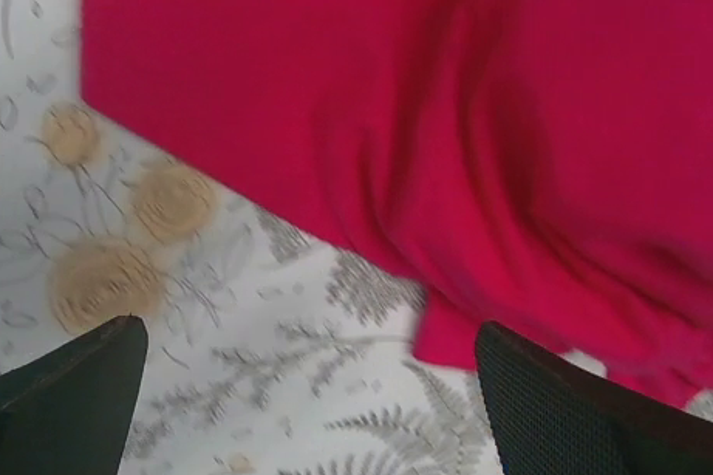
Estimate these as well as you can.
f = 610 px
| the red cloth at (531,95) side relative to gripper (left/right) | Right |
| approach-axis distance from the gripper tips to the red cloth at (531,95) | 7.4 cm |
